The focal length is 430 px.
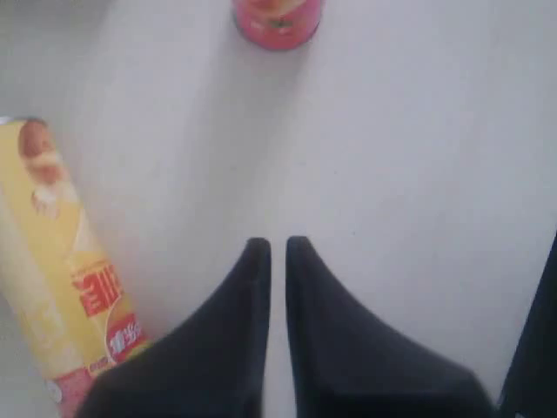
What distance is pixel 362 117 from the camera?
1.072ft

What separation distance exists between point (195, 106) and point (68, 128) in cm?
9.7

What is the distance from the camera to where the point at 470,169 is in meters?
0.326

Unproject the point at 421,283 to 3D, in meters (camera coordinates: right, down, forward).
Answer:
(0.033, 0.022, 0.099)

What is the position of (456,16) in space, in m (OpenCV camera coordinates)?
(0.138, -0.132, 0.331)

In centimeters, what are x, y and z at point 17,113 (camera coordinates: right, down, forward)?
(-19.6, -5.7, 32.8)

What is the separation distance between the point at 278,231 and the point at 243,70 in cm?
12.5

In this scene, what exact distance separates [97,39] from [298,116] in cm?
16.3

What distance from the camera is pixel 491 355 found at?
2.69 inches

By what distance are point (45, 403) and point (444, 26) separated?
349 millimetres

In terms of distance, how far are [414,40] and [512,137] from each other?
0.104 meters

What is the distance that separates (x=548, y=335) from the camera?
0.326 metres

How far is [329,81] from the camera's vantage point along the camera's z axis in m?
0.327

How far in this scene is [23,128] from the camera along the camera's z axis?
0.274 metres

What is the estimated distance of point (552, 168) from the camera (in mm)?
326

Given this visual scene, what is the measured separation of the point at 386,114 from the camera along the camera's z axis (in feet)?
1.072

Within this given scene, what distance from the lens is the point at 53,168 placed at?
0.276 metres
